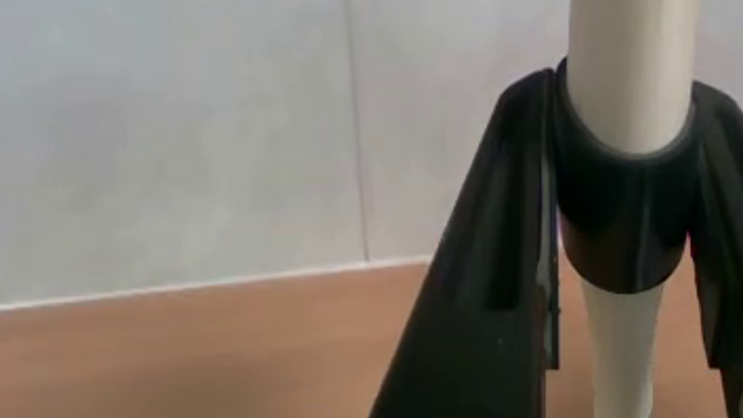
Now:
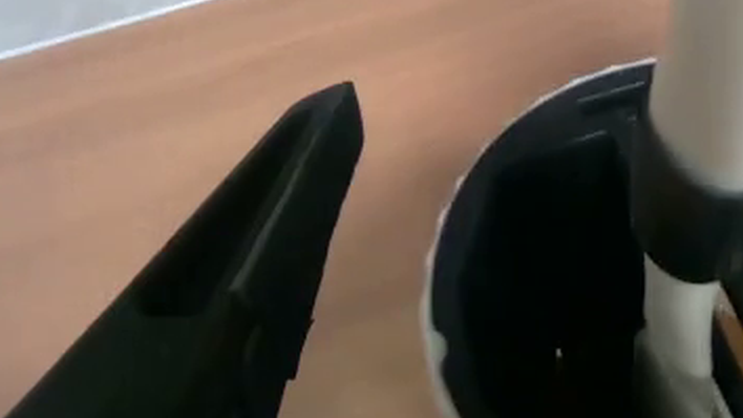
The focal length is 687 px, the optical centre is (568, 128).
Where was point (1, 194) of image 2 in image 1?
out of view
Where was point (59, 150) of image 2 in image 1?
[92, 404]
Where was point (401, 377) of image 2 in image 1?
out of view
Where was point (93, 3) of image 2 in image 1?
[153, 258]
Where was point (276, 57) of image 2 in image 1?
[308, 344]
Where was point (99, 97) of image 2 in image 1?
[140, 355]
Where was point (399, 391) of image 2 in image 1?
out of view
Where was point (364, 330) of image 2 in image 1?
out of view
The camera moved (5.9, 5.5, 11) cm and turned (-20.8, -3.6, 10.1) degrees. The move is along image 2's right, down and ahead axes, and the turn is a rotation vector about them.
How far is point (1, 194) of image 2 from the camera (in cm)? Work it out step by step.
Same point in image 1: out of view, so can't triangulate
Depth ≈ 46.5 cm
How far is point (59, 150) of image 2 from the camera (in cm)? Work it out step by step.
Same point in image 1: (92, 404)
Lens distortion: too large to triangulate
Depth ≈ 49.0 cm
